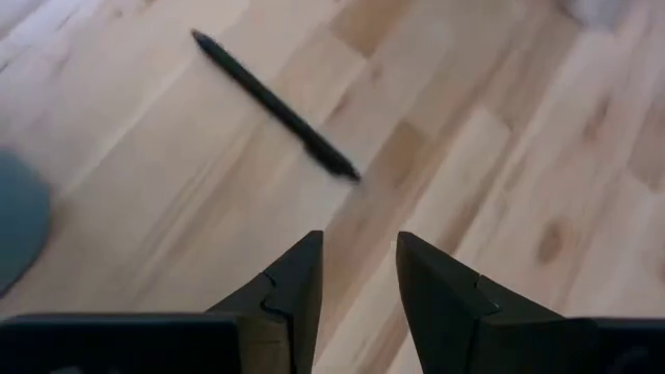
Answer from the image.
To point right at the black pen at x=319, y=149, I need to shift 2 centimetres left and 0 centimetres up.
